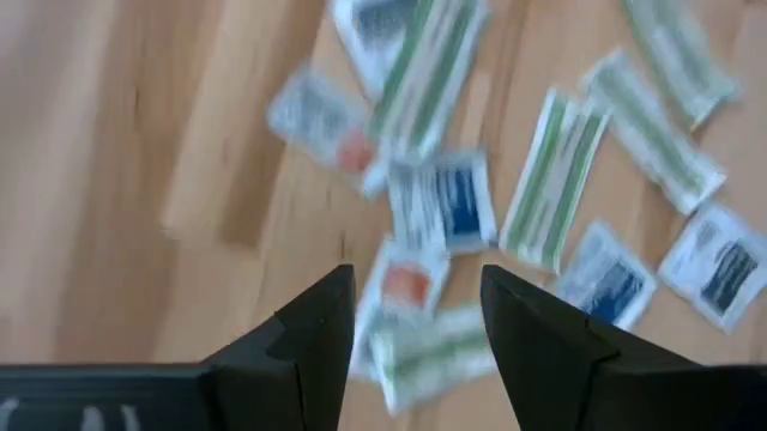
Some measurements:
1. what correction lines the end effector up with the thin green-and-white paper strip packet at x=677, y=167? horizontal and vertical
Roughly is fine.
Approximately 6 inches to the right and 0 inches up.
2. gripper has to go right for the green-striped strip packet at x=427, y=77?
yes
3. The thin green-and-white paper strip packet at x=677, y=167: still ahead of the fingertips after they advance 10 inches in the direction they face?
no
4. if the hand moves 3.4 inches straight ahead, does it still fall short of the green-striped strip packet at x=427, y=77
yes
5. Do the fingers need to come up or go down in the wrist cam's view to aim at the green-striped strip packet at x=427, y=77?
Needs to go up.
